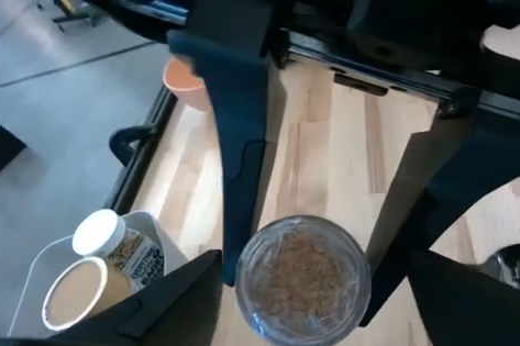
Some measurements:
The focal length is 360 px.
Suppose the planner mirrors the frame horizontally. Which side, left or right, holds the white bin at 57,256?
Right.
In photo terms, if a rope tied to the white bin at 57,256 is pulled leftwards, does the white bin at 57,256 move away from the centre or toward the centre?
Away from the centre.
